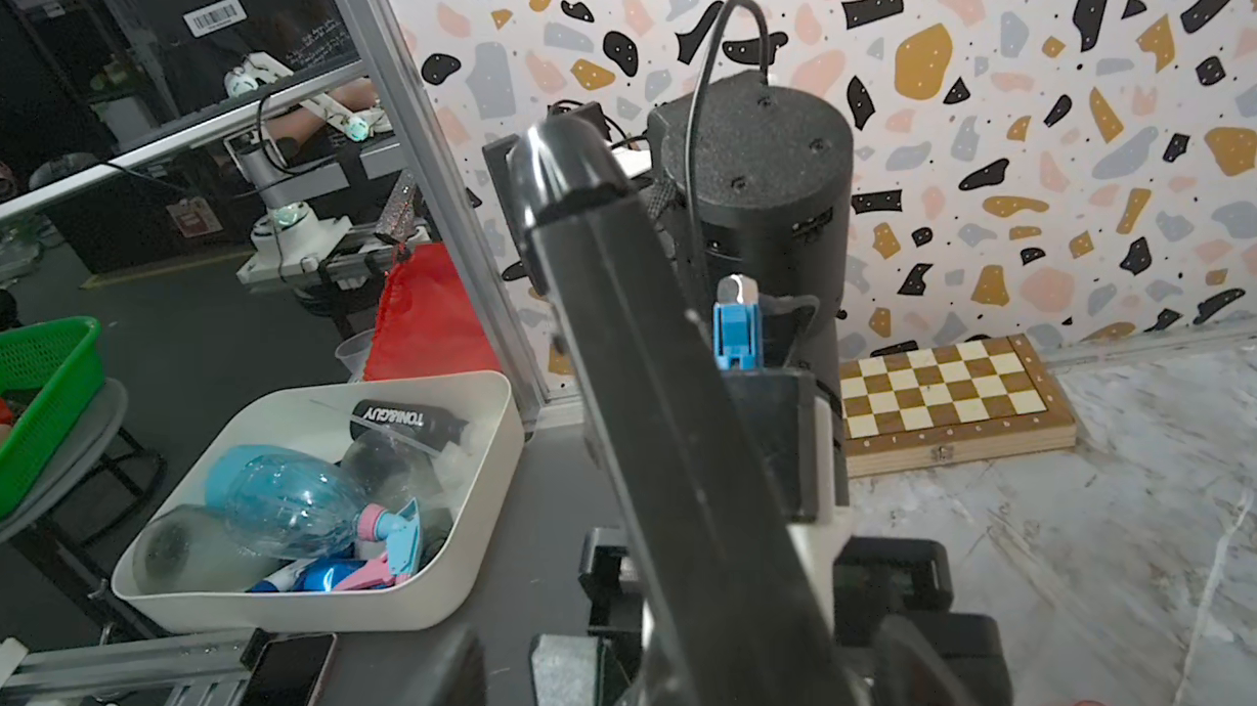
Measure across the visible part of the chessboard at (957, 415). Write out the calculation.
Physical size ≈ 11.7 cm
Endpoints: (948, 346), (963, 460)
Size in pixels = sqrt((963 - 948)^2 + (460 - 346)^2) = 115 px
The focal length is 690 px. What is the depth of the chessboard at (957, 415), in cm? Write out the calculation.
Distance = focal length * physical size / size in pixels = 690 * 11.7 / 115 = 70.2 cm
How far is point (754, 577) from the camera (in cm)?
6.1
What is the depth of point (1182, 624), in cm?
49.8
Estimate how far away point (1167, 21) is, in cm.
61.9
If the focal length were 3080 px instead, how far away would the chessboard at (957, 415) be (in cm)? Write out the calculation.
Distance = focal length * physical size / size in pixels = 3080 * 11.7 / 115 = 313.4 cm
